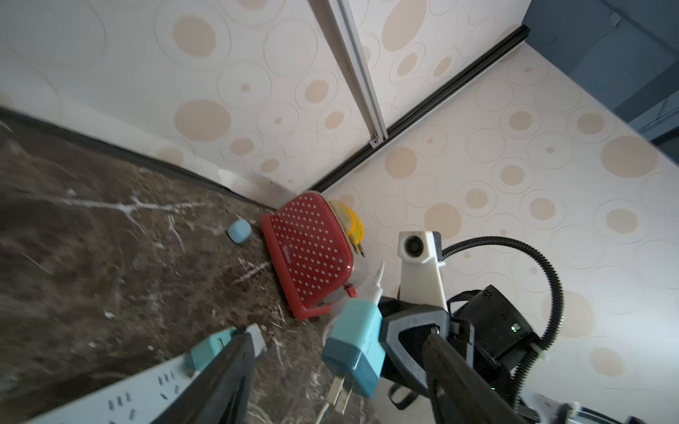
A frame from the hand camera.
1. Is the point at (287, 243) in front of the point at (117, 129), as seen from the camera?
No
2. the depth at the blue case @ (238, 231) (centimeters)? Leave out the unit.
51.2
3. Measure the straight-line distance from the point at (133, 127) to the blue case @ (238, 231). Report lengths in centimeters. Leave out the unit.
25.5
